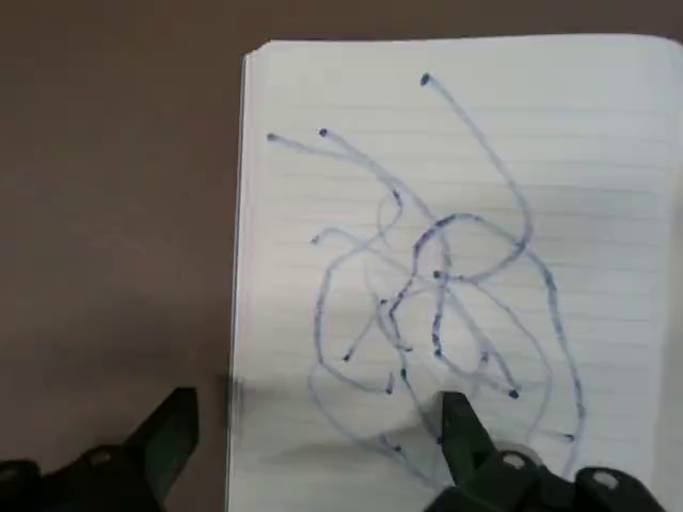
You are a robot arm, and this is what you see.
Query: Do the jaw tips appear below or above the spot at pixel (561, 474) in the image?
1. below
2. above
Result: 2.
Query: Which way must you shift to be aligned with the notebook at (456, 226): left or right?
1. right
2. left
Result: 1.
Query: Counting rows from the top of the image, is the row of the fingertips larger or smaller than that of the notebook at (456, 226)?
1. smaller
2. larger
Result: 2.
